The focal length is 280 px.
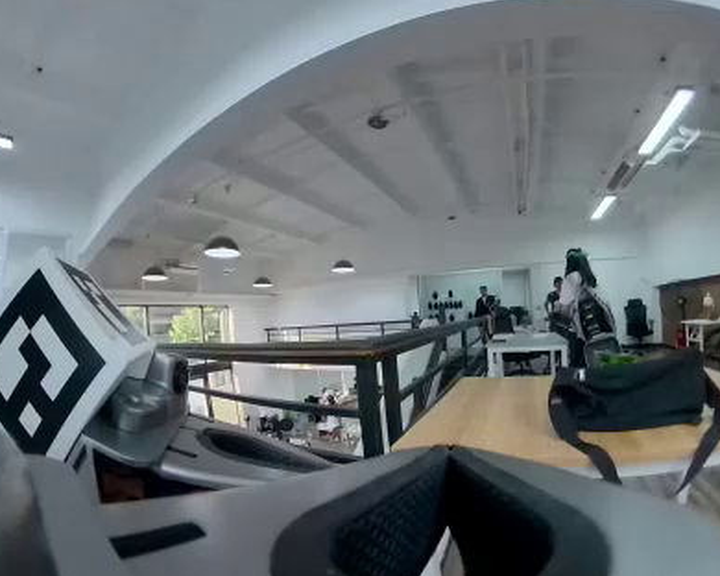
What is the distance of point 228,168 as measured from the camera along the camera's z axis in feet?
14.749

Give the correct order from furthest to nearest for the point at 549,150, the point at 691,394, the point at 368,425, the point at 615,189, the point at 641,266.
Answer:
the point at 641,266 > the point at 549,150 > the point at 615,189 > the point at 368,425 > the point at 691,394

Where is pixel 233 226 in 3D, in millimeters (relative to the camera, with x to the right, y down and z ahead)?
(-2971, -1431, 6628)

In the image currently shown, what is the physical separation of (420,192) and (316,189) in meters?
2.158

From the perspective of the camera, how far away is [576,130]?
279.9cm

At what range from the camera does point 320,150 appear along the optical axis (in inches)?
171.07

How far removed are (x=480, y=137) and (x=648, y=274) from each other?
15.525 feet

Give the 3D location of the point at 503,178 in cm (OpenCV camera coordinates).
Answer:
(261.8, -219.6, 472.5)

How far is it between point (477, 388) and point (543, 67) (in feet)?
9.807

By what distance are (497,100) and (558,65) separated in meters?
0.905

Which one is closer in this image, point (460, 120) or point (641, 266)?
point (460, 120)

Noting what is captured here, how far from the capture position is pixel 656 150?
72.46 inches

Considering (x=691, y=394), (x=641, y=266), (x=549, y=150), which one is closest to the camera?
(x=691, y=394)

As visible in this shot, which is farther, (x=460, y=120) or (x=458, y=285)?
(x=458, y=285)

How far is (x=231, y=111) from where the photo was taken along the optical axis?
3.236 m

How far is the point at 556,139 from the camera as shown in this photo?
10.285 feet

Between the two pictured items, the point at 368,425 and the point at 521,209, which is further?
the point at 521,209

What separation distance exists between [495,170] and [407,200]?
6.946 ft

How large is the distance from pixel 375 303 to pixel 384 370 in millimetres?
5405

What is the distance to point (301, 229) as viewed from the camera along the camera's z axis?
23.892 ft

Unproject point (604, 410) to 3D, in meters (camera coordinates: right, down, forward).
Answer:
(0.575, 0.301, 0.462)

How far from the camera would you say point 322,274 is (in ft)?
23.049

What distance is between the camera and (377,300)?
6364 millimetres
